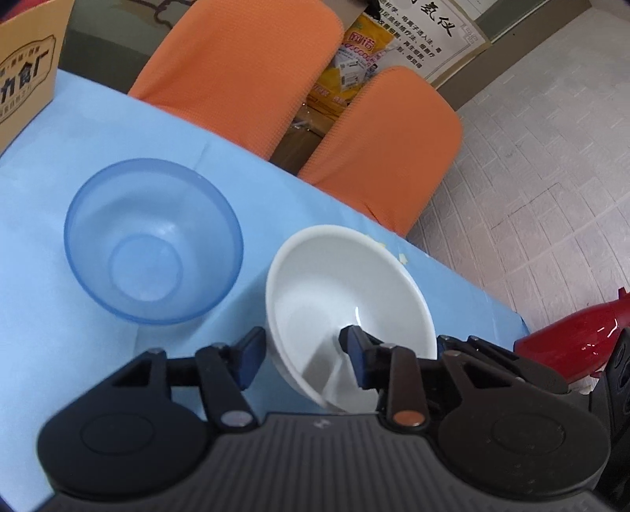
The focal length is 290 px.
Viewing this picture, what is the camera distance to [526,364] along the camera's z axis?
164 mm

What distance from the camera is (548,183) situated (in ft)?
2.013

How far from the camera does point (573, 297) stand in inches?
19.05

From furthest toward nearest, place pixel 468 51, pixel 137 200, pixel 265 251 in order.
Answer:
1. pixel 468 51
2. pixel 265 251
3. pixel 137 200

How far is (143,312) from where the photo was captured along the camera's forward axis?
0.457 feet

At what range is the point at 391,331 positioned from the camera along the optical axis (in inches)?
7.32

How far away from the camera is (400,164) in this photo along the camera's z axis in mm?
738

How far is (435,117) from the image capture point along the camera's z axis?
677 mm

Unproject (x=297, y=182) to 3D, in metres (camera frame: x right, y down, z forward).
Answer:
(-0.029, -0.081, 0.292)

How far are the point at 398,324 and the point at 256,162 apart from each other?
195 millimetres

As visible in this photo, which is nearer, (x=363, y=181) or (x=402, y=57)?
(x=363, y=181)

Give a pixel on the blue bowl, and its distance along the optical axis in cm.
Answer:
(154,240), 16.7 cm

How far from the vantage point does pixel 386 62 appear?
0.905 m

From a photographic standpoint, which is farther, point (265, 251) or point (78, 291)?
point (265, 251)

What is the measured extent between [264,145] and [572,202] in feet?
2.537

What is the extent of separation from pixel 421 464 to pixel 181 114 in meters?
0.717

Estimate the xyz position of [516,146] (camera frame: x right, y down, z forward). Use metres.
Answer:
(0.606, -0.366, 0.736)

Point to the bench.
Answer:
(47,221)

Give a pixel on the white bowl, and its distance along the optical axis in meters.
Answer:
(347, 299), 0.193 meters

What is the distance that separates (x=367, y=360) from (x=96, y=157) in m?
0.227
